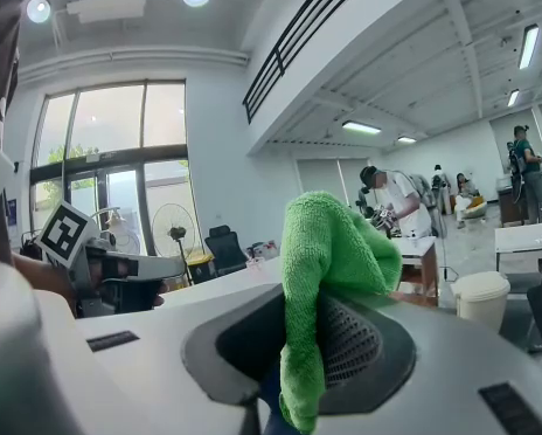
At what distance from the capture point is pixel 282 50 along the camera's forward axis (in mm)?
2026

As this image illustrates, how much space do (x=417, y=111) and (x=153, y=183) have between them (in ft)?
18.858

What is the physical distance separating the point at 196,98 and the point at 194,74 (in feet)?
2.306

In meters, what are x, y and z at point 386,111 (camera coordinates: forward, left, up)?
(2.706, -2.301, 2.151)

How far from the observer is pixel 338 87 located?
6.424ft

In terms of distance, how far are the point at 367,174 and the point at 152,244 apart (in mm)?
3633

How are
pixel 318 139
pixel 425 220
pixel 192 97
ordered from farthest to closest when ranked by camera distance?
pixel 318 139 → pixel 192 97 → pixel 425 220

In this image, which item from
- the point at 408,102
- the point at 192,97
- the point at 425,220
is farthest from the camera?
the point at 192,97

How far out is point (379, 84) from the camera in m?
1.876

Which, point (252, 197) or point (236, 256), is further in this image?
point (252, 197)

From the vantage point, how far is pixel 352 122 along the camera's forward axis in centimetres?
253.8

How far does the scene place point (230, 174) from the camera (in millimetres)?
3462

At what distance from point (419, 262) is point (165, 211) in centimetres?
382.0

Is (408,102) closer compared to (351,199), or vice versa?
(408,102)

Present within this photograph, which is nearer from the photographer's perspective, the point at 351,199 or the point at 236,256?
the point at 236,256

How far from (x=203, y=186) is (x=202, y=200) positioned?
265 mm

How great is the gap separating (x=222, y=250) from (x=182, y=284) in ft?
2.795

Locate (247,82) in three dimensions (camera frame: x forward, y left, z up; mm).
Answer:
(3494, 679, 3149)

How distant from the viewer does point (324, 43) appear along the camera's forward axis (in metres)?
1.216

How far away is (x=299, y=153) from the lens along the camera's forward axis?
13.459 feet

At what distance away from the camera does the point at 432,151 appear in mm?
3400

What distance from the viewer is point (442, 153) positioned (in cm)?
317.3

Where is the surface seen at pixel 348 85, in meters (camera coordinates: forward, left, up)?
(1.935, -1.058, 1.881)
